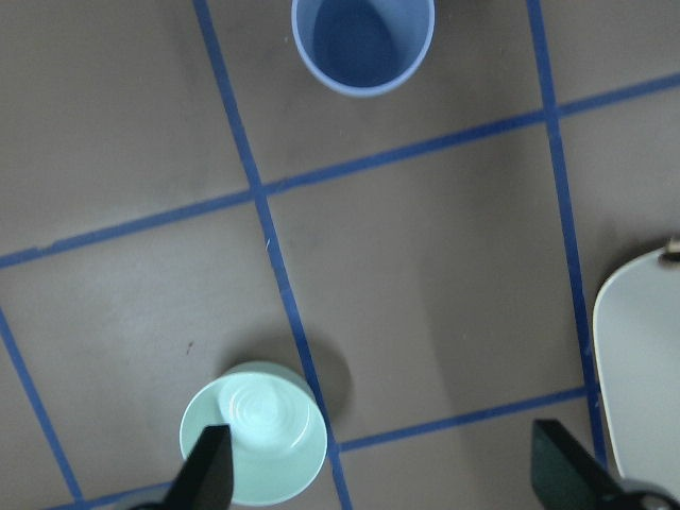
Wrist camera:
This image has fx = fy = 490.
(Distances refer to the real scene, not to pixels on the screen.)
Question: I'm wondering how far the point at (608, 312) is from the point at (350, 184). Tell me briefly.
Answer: About 0.238 m.

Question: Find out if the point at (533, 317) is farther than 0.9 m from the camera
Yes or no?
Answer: no

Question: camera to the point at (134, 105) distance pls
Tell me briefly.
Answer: It's about 0.382 m away.

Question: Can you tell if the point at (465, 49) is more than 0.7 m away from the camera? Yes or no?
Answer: no

